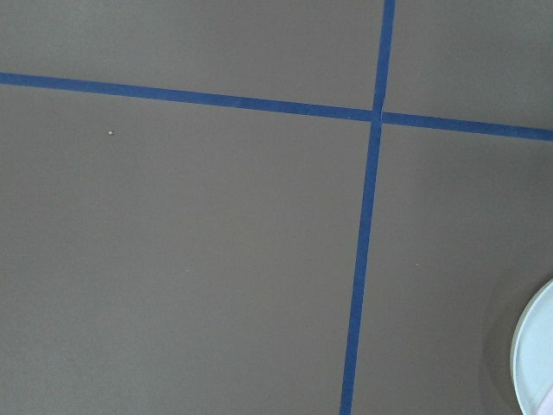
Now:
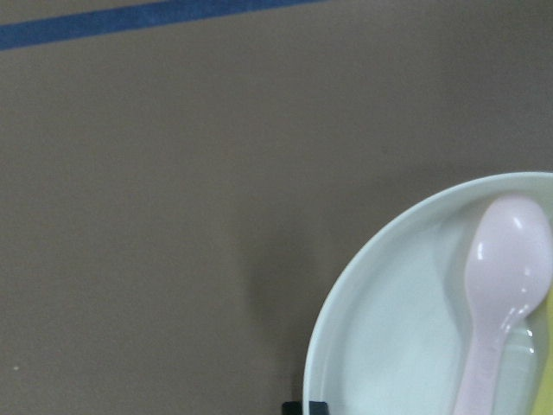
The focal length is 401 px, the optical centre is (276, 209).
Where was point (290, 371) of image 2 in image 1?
[521, 307]
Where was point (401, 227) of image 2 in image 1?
out of view
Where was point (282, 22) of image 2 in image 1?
out of view
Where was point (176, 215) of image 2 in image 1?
[493, 222]
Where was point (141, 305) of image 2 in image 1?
[466, 256]
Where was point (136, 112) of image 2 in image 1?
[491, 172]
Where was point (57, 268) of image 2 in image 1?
[437, 228]
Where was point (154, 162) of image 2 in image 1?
[491, 196]
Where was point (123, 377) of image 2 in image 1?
[449, 283]
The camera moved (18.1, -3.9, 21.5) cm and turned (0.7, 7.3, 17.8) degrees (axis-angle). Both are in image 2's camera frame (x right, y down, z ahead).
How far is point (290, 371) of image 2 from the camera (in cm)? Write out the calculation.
Same point in image 1: (521, 307)
Lens distortion: small
Corrected for the turn = (521, 307) rotated by (-0.7, -7.3, -17.8) degrees = (474, 238)
Shift in x = 474 - 290 = 184 px
Pixels from centre = 474 - 276 = 198 px
Depth = (focal length × move right - pixels from centre × move ahead) / shift = (401 × 18.1 - 198 × 21.5) / 184 = (7258.1 - 4257) / 184 = 3001.1 / 184 = 16.3 cm
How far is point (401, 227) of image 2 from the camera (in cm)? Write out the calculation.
Same point in image 1: out of view, so can't triangulate
Depth ≈ 15.7 cm
